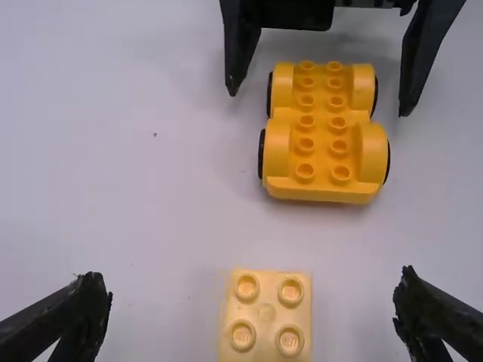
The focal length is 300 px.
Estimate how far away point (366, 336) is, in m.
0.116
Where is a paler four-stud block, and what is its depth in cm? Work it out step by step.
Position in the image: (266, 320)
Endpoints: (222, 315), (312, 315)
Span in pixels = 312 - 222 = 90 px
Actual span ≈ 3.2 cm
Depth = focal length · actual span / span in pixels = 300 · 3.2 / 90 = 10.7 cm
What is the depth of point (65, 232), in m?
0.151
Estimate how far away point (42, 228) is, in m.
0.153
